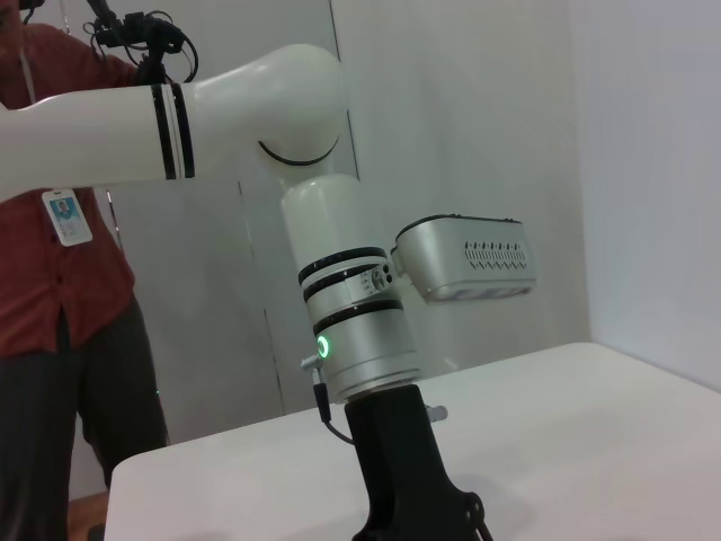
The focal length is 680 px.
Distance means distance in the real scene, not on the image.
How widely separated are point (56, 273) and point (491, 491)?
0.85m

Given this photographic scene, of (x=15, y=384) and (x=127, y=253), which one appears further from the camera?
(x=127, y=253)

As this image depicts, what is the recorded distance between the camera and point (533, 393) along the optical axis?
73.1cm

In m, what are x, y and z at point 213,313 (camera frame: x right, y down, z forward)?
(-0.470, 0.126, 2.082)

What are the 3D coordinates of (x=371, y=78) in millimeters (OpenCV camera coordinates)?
(9, -526, 1853)

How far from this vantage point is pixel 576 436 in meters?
0.63

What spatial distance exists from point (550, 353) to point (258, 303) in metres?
1.39

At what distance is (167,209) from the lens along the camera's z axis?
199.2 centimetres

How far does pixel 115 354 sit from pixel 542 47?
2.974ft

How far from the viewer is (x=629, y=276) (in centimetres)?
77.3

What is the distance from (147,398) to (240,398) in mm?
872

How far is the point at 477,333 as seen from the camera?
1555 millimetres

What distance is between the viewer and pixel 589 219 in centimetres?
82.1

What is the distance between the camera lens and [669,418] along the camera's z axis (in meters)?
0.64

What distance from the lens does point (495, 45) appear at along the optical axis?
1.25 meters

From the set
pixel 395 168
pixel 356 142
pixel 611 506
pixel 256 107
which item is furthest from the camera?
pixel 356 142

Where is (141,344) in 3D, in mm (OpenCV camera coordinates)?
(-424, 135, 1286)

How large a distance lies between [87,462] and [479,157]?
1532 millimetres

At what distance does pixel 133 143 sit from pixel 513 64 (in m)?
0.94

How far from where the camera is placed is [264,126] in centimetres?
42.5

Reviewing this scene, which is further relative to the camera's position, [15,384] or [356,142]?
[356,142]

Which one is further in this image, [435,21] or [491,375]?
[435,21]

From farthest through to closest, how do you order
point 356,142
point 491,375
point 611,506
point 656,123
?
point 356,142 → point 491,375 → point 656,123 → point 611,506
